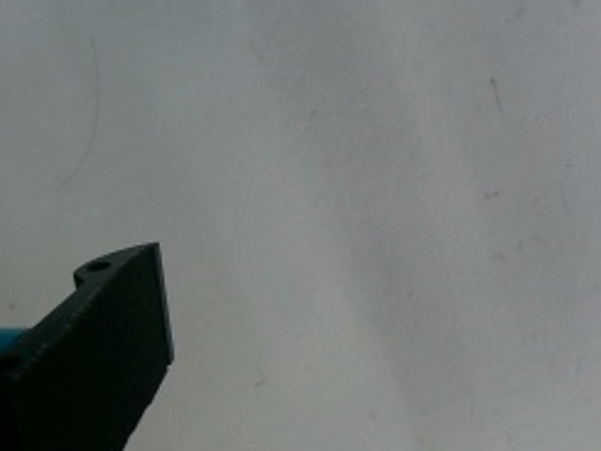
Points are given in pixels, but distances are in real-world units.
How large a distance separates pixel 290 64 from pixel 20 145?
0.357 ft

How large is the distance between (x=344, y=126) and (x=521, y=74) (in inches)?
2.80

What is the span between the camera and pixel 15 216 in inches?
8.78

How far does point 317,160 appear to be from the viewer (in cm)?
21.1

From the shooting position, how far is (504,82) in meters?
0.200

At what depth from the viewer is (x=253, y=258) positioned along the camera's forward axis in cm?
22.2

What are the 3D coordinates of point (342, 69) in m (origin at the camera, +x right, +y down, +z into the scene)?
(0.016, -0.059, 0.202)

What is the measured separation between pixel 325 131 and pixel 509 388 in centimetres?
14.0

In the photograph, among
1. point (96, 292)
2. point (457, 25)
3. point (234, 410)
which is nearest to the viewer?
point (96, 292)

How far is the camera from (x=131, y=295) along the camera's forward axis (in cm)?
9.1

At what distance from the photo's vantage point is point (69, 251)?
225mm

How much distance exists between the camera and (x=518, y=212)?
8.32 inches

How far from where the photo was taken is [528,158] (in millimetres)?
206

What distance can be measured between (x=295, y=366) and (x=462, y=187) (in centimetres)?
10.5

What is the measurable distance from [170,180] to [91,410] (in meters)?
0.147

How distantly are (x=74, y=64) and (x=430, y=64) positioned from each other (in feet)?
0.438

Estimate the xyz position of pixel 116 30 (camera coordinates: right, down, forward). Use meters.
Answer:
(-0.067, -0.072, 0.204)

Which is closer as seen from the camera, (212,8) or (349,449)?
(212,8)

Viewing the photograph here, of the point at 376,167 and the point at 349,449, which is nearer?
the point at 376,167

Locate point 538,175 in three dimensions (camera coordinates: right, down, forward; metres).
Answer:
(0.097, -0.020, 0.207)

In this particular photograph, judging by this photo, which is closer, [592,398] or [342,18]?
[342,18]

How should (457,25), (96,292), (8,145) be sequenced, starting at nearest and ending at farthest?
(96,292) < (457,25) < (8,145)

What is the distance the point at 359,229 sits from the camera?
0.710ft
